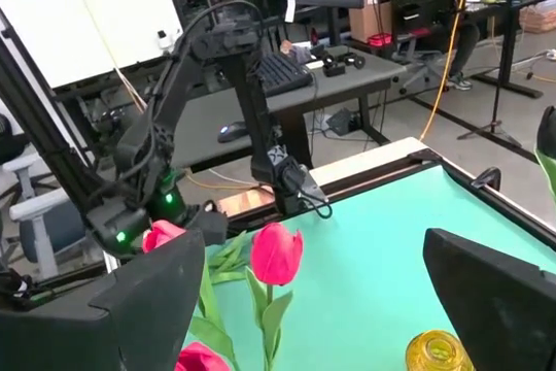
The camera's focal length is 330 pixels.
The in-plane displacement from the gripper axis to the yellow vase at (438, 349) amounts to 15.1 cm to the right and 23.9 cm down.
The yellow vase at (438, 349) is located 33.5 cm from the end effector's fingertips.
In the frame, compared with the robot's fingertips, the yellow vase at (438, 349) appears lower.
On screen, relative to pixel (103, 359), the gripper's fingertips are higher.
